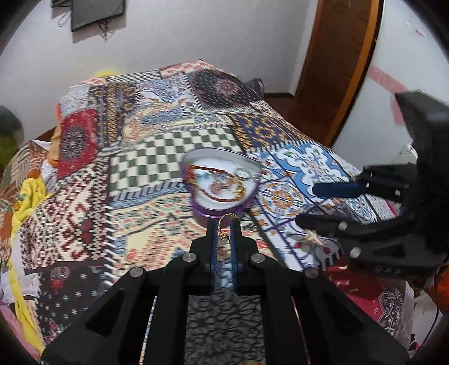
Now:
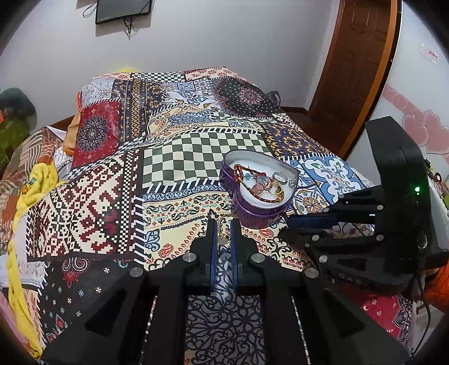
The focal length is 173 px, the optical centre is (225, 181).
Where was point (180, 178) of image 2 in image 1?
[144, 183]
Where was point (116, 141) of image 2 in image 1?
[95, 148]
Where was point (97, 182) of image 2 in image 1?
[73, 194]
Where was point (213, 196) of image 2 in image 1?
[174, 198]
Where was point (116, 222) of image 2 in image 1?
[90, 231]
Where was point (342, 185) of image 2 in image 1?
[320, 173]
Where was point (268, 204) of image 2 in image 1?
[224, 204]
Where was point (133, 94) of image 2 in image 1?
[108, 99]
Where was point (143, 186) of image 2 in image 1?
[111, 194]
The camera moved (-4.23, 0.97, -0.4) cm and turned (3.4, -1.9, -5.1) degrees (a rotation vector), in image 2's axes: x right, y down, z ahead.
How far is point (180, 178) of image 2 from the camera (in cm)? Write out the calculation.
In image 1: (144, 183)
Lens distortion: too large to triangulate
Depth by eye ~ 21.8 cm
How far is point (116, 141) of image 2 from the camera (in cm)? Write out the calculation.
In image 1: (95, 148)
Lens distortion: too large to triangulate
Depth by eye ~ 39.8 cm
